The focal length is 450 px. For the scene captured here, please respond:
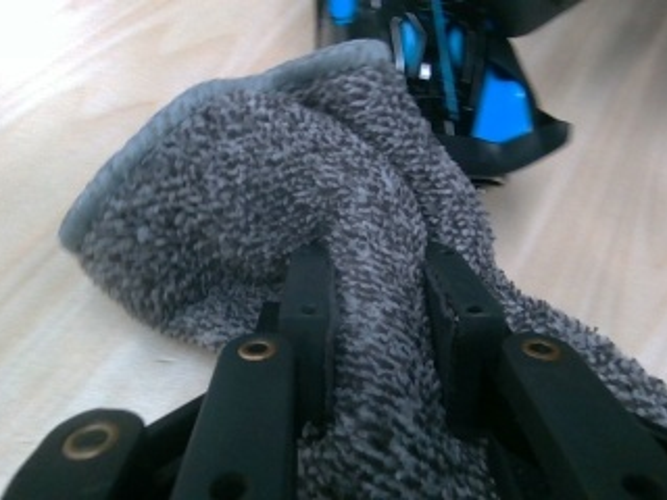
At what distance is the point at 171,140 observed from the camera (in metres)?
0.083

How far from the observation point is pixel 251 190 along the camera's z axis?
83 millimetres

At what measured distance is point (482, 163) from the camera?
0.394ft

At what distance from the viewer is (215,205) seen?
83 mm

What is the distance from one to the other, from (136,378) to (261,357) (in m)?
0.068

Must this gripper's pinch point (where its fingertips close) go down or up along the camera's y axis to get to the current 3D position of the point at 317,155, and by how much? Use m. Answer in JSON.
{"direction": "up", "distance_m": 0.025}

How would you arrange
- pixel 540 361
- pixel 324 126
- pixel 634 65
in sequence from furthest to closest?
pixel 634 65, pixel 324 126, pixel 540 361

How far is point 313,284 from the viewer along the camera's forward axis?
7.3cm

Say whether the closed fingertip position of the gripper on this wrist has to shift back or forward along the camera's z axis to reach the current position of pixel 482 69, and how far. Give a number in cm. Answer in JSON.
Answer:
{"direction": "forward", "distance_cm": 2.6}

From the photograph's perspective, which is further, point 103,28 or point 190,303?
point 103,28

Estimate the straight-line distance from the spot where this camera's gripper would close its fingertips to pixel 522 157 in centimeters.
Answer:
5.4

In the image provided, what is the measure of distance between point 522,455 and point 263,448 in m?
0.036

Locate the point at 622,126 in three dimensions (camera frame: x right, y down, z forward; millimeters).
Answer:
(114, -49, 178)

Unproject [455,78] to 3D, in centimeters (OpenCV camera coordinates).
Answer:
(3.6, -5.2, 13.6)

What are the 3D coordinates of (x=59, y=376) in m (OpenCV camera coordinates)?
(-0.069, 0.032, 0.112)

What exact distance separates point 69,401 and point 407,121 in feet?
0.339

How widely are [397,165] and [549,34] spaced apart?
15.3 cm

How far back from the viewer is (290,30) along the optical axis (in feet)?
0.565

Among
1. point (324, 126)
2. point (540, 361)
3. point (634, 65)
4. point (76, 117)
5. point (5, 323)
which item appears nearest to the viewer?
point (540, 361)

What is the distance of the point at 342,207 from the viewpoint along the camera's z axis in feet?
0.273

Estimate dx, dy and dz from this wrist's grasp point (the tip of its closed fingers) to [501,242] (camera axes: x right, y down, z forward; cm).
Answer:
(4.7, -1.0, 3.4)

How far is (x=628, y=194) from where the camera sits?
0.164m

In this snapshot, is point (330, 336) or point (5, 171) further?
point (5, 171)

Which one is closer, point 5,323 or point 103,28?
point 5,323

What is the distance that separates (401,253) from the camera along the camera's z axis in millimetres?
84

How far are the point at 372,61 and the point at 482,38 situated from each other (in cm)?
7.5

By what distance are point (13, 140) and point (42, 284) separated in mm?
50
